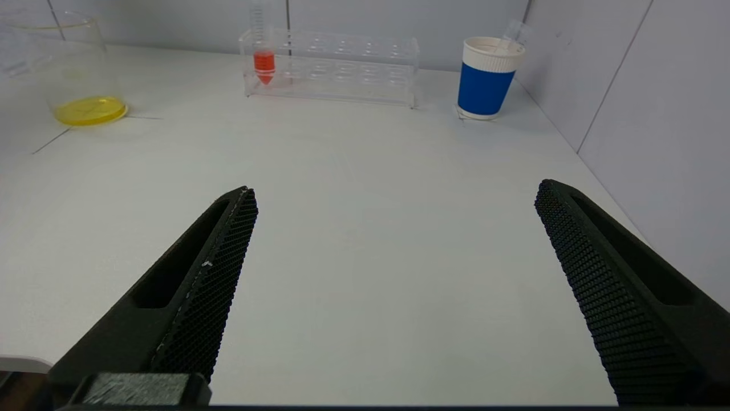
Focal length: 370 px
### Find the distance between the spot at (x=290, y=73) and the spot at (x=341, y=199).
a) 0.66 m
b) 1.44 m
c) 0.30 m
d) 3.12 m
c

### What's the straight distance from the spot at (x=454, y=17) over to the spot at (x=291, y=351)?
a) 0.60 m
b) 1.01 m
a

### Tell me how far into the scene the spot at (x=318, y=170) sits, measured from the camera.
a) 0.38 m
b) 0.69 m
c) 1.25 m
a

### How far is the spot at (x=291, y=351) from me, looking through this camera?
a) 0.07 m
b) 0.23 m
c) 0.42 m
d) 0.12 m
b

